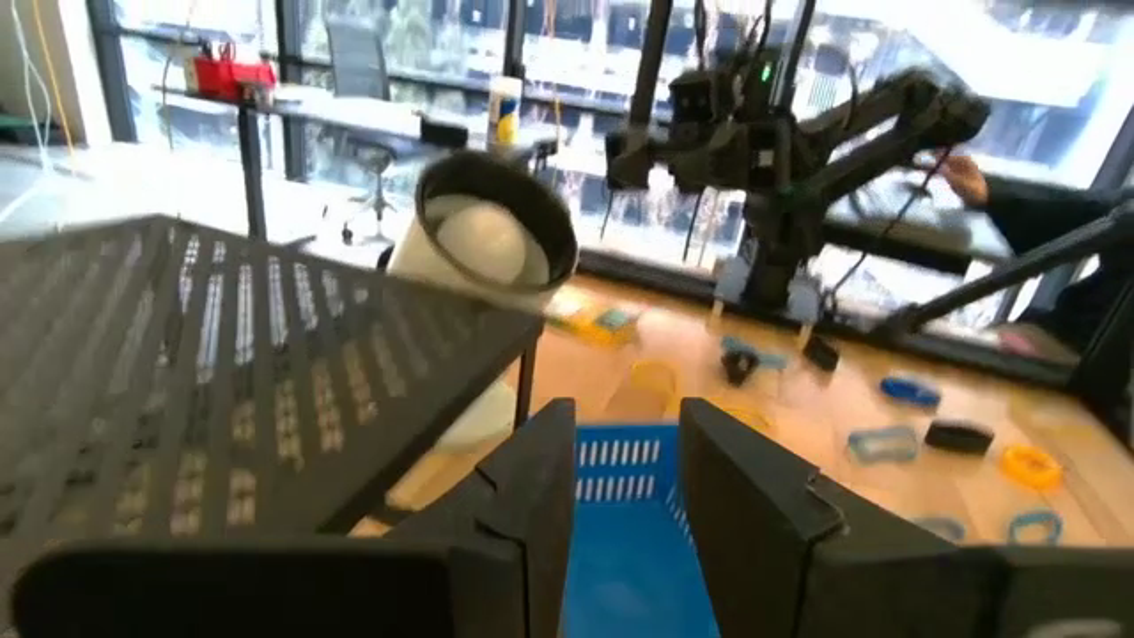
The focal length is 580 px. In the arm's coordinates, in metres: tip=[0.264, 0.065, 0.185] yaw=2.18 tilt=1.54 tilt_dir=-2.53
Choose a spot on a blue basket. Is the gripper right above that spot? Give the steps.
Blue basket: at (635, 585)
Where the gripper would land: (585, 595)
Offset right in the picture: about 0.055 m
Offset up in the picture: about 0.147 m
Picture right, in the arm's axes = (cos(yaw), sin(yaw)) = (cos(2.18), sin(2.18)) = (-0.572, 0.820)
Picture up, in the arm's axes = (-sin(yaw), cos(yaw)) = (-0.820, -0.572)
Move = offset right * picture right + offset up * picture up = 0.055 * (-0.572, 0.820) + 0.147 * (-0.820, -0.572) = (-0.152, -0.039) m
Goal = tip + move = (0.264, 0.065) + (-0.152, -0.039) = (0.112, 0.026) m
Distance to move = sqrt((-0.152)^2 + (-0.039)^2) = 0.157 m
Lined up (within 0.02 m)? 0.157 >= 0.02, so no
